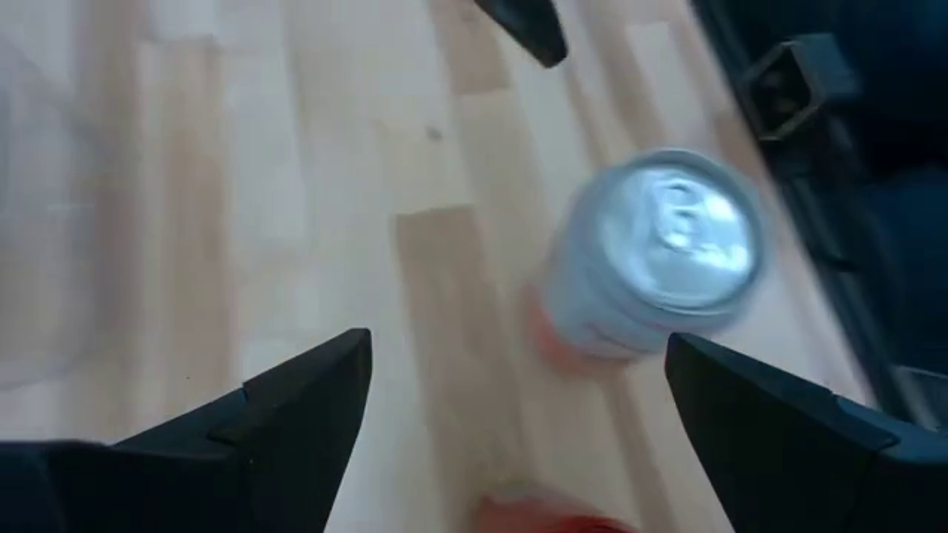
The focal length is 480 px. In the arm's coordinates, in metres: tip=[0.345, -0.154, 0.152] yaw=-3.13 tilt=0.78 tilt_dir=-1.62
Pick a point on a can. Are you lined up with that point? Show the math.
Can: pixel (652, 258)
Where the gripper would land if it went straight down: (484, 430)
Gap right in the picture ≈ 0.042 m
Gap up in the picture ≈ 0.035 m
Picture right, in the arm's axes = (cos(yaw), sin(yaw)) = (cos(-3.13), sin(-3.13)) = (-1.000, -0.012)
Picture up, in the arm's axes = (-sin(yaw), cos(yaw)) = (0.012, -1.000)
Move = gap right × picture right + gap up × picture up = 0.042 × (-1.000, -0.012) + 0.035 × (0.012, -1.000) = (-0.042, -0.036) m
Goal = tip + move = (0.345, -0.154) + (-0.042, -0.036) = (0.303, -0.190) m
Distance to move = √((-0.042)² + (-0.036)²) = 0.055 m
Lined up (within 0.02 m)? 0.055 ≥ 0.02, so no
